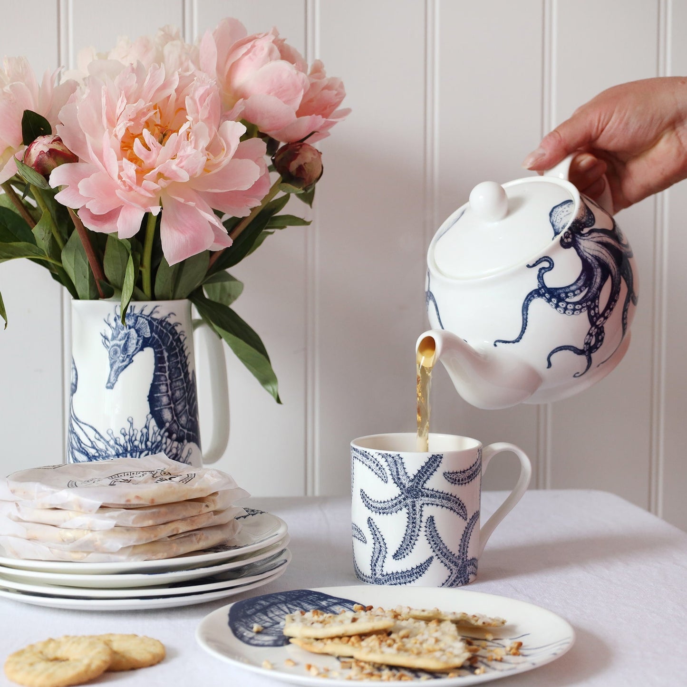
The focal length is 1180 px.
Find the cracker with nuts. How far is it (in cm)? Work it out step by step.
Location: (399, 646)
Edge pixels: (290, 640), (465, 646)
Apparent span = √((465 − 290)² + (646 − 640)²) = 175 px
Actual span ≈ 9.2 cm
Depth = focal length × actual span ÷ apparent span = 1180 × 9.2 ÷ 175 = 62.0 cm
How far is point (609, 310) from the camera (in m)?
0.780
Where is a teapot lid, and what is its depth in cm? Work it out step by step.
Location: (500, 226)
Edge pixels: (435, 265), (571, 185)
Apparent span = √((571 − 435)² + (265 − 185)²) = 158 px
Actual span ≈ 10.5 cm
Depth = focal length × actual span ÷ apparent span = 1180 × 10.5 ÷ 158 = 78.4 cm
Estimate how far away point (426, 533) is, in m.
0.748
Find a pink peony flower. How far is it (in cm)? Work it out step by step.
Location: (157, 158)
Edge pixels: (62, 111), (254, 205)
Apparent span = √((254 − 62)² + (205 − 111)²) = 214 px
Actual span ≈ 14.0 cm
Depth = focal length × actual span ÷ apparent span = 1180 × 14.0 ÷ 214 = 77.2 cm
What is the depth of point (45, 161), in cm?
77.4
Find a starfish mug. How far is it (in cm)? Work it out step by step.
Location: (423, 508)
Edge pixels: (354, 567), (503, 442)
Apparent span = √((503 − 354)² + (567 − 442)²) = 194 px
Actual span ≈ 12.4 cm
Depth = focal length × actual span ÷ apparent span = 1180 × 12.4 ÷ 194 = 75.4 cm
